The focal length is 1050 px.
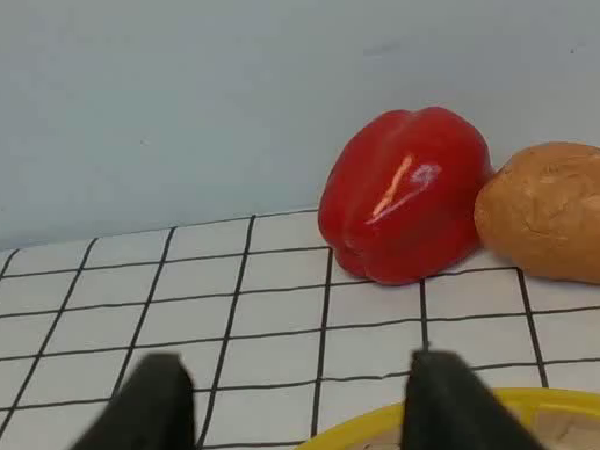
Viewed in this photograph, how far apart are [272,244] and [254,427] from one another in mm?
151

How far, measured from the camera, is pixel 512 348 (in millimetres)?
454

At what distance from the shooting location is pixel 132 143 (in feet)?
1.945

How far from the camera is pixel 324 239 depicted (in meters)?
0.513

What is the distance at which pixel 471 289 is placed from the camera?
49.7 cm

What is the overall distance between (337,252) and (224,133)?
11.7cm

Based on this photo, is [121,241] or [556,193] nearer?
[556,193]

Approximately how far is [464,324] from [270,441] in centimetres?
10.6

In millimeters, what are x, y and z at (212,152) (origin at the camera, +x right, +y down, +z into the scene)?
(-50, -41, 595)

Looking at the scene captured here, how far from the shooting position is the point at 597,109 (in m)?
0.581

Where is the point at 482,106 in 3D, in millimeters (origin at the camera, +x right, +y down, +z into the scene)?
(101, -66, 581)

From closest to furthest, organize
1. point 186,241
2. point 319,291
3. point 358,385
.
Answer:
1. point 358,385
2. point 319,291
3. point 186,241

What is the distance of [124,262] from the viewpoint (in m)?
0.580

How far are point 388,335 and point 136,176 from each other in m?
0.201

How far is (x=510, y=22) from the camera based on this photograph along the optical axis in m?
0.558

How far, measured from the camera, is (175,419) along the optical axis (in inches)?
3.93

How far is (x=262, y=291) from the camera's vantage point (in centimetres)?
52.8

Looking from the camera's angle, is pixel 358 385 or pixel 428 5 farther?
pixel 428 5

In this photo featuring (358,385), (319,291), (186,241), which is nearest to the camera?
(358,385)

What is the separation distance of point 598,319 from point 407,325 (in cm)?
8.3

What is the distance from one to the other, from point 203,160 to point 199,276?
78mm

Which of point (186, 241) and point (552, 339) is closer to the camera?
point (552, 339)

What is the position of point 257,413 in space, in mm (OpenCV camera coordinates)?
(-18, 79, 444)
